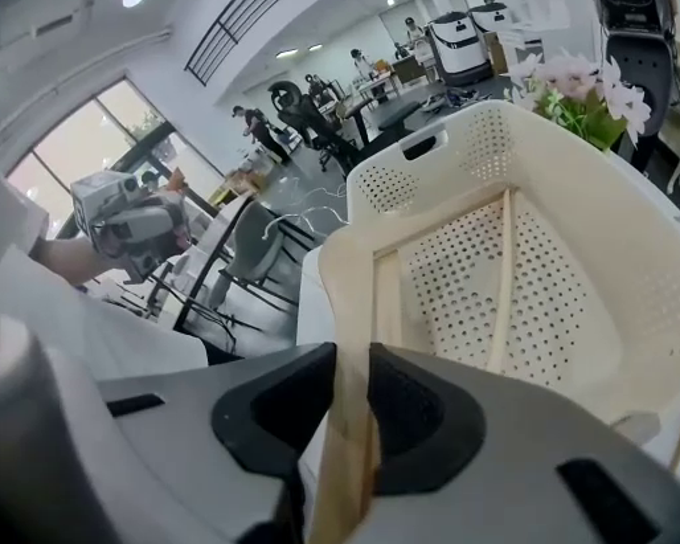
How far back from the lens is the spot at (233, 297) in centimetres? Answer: 232 centimeters
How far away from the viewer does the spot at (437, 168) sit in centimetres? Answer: 26 centimeters
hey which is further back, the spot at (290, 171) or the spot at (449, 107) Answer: the spot at (290, 171)
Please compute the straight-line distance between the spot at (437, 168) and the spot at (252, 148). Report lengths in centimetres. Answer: 564 centimeters
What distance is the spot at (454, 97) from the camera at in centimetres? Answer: 165 centimeters
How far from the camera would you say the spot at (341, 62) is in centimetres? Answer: 327 centimeters
